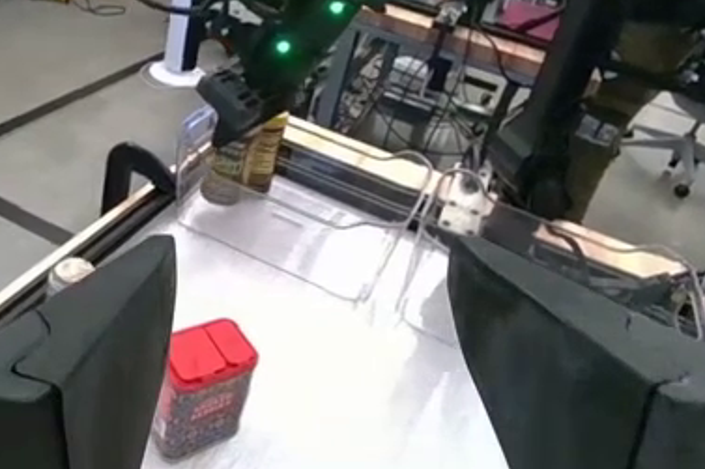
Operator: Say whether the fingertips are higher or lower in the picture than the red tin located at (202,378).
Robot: In the picture, the fingertips appear higher than the red tin located at (202,378).
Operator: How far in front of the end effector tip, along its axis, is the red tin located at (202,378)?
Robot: Roughly 0.229 meters ahead of the tips.
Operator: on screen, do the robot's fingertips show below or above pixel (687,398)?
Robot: In the image, the robot's fingertips are above pixel (687,398).
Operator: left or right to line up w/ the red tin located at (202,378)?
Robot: Easy: left.
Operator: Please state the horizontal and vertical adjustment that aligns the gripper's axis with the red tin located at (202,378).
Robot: You'd move 0.051 meters left and 0.216 meters down.
